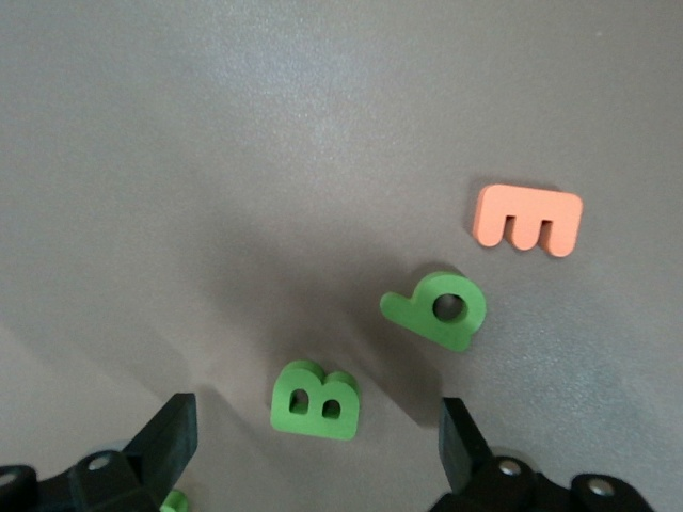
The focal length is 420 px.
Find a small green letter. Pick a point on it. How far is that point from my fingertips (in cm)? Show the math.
Where the fingertips would meet: at (318, 416), depth ≈ 16.4 cm
Small green letter: at (314, 404), depth ≈ 14.8 cm
Ahead = object depth - fingertip depth = 14.8 - 16.4 = -1.6 cm
Right of the fingertips ≈ -0.1 cm
Down from the fingertips ≈ -1.1 cm
Distance = sqrt(ahead^2 + right^2 + down^2) = sqrt((-1.6)^2 + (-0.1)^2 + (-1.1)^2) = 1.9 cm
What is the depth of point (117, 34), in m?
0.139
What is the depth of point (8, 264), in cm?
15.4
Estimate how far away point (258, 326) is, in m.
0.152
